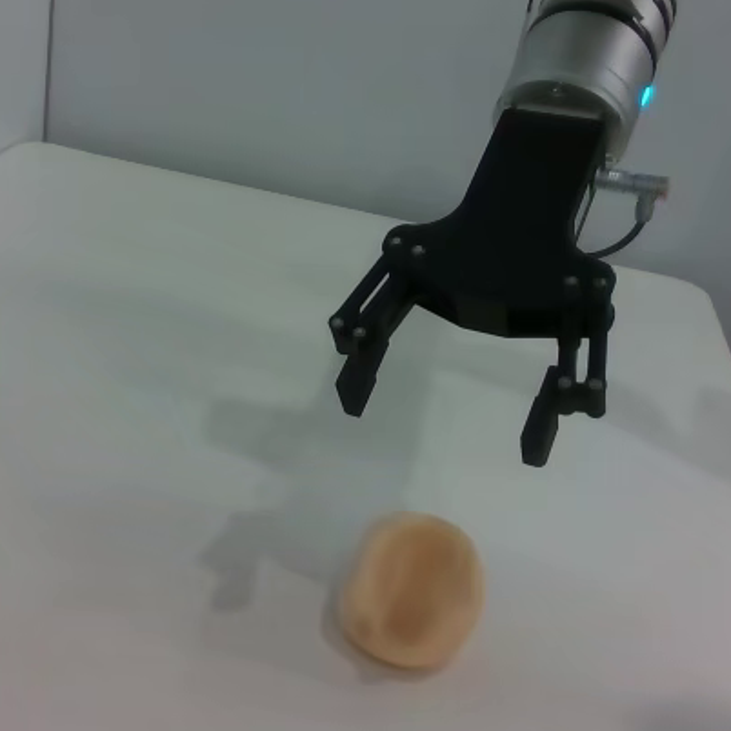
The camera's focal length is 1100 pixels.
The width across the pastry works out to 5.5 centimeters.
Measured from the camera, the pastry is 45.8 centimeters away.
